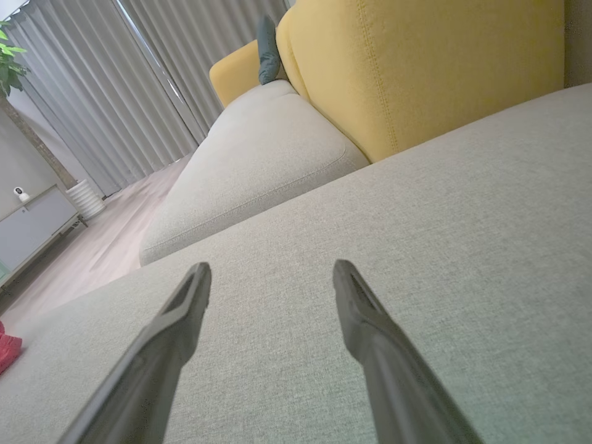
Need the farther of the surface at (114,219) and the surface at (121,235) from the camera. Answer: the surface at (114,219)
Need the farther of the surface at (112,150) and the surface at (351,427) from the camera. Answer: the surface at (112,150)
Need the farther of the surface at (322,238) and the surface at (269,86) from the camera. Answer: the surface at (269,86)
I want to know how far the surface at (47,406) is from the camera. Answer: roughly 0.8ft
